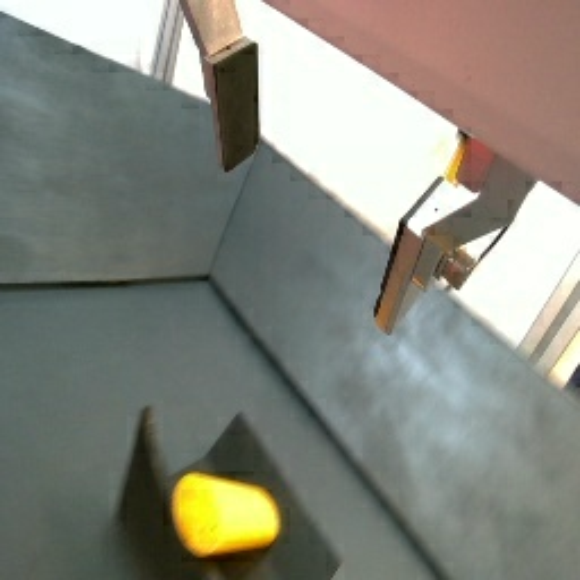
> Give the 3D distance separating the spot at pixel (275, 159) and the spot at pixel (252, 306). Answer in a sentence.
In the real scene, the spot at pixel (275, 159) and the spot at pixel (252, 306) are separated by 213 millimetres, point to point.
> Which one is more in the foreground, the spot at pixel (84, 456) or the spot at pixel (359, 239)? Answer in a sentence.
Between the spot at pixel (84, 456) and the spot at pixel (359, 239), the lens is nearest to the spot at pixel (84, 456).
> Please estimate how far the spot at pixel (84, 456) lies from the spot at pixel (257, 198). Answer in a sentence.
The real-world distance between the spot at pixel (84, 456) and the spot at pixel (257, 198) is approximately 377 millimetres.
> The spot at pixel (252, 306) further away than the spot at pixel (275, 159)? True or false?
false
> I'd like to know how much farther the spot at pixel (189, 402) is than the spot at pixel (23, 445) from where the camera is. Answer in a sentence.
The range offset of the spot at pixel (189, 402) beyond the spot at pixel (23, 445) is 97 millimetres.
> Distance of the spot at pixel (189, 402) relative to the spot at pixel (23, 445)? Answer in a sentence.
The distance separating the spot at pixel (23, 445) and the spot at pixel (189, 402) is roughly 133 millimetres.
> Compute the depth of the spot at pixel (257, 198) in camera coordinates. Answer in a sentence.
The distance from the camera to the spot at pixel (257, 198) comes out to 561 millimetres.
